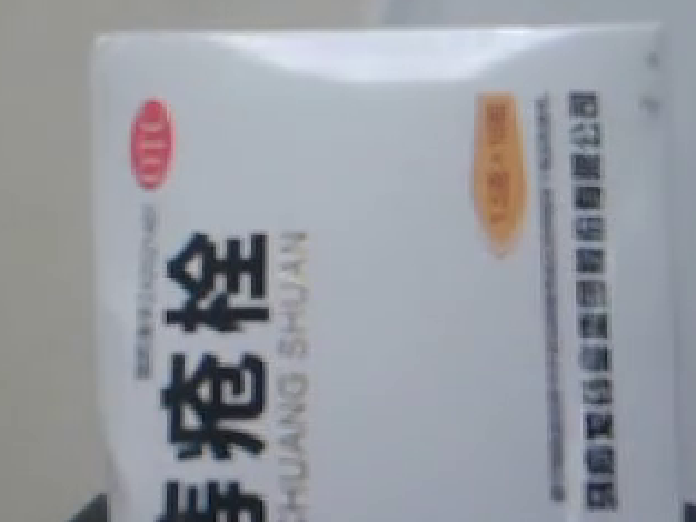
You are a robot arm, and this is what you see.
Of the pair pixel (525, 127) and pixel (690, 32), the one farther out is pixel (690, 32).
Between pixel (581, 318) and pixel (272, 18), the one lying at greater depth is pixel (272, 18).
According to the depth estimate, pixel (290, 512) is 92 mm from the camera.
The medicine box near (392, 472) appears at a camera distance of 92 mm.
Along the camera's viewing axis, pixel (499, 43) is 97 mm out.
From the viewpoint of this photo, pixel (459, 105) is 96 mm away.
